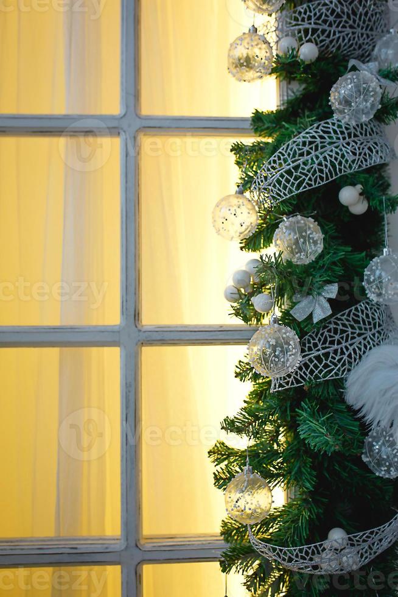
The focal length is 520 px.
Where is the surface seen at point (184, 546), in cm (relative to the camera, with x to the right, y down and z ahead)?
(-3, 48, 101)

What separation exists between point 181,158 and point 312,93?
0.94ft

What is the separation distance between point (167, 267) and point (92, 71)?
422mm

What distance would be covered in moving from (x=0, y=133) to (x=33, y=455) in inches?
25.2

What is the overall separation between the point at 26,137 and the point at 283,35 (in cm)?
53

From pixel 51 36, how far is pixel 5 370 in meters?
0.67

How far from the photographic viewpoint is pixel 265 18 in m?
1.05

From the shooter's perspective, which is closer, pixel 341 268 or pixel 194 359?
pixel 341 268

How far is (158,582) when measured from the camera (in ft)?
3.30

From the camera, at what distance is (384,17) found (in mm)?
896

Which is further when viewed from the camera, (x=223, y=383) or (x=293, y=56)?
(x=223, y=383)

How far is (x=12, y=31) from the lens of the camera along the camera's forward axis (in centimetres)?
104

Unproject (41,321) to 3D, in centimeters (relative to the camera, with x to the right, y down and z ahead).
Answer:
(-31, 5, 102)

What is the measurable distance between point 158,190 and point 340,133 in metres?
0.38

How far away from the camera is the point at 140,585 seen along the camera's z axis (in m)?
1.00

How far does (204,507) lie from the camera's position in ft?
3.35

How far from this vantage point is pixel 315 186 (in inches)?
30.6

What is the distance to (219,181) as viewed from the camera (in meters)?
1.05

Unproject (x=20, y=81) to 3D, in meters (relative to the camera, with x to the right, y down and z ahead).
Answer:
(-0.36, -0.43, 1.04)

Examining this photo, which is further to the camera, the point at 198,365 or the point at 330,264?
the point at 198,365

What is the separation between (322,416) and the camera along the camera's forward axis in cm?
76
